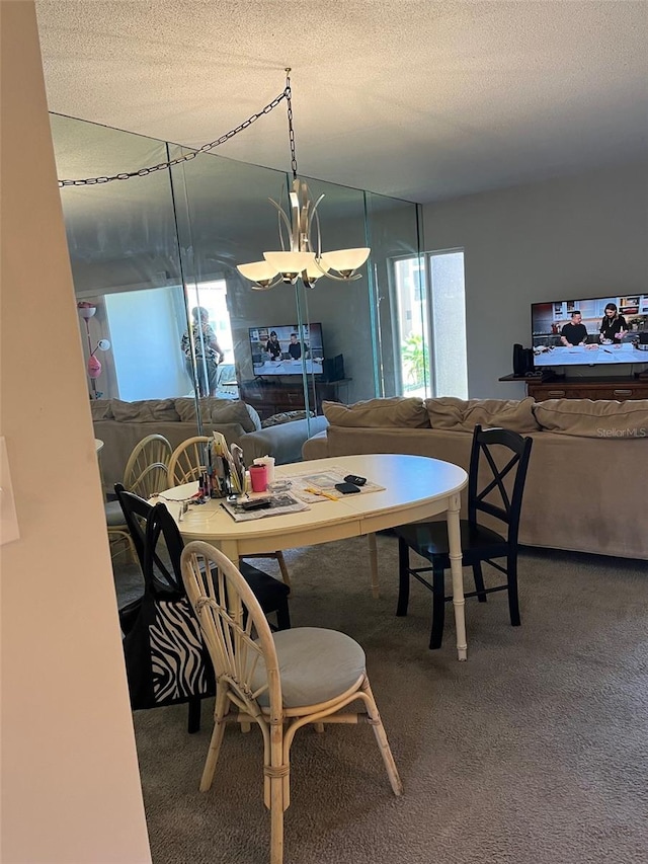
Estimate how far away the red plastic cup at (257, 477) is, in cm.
239.8
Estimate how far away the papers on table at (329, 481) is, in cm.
244.2
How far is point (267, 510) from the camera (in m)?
2.18
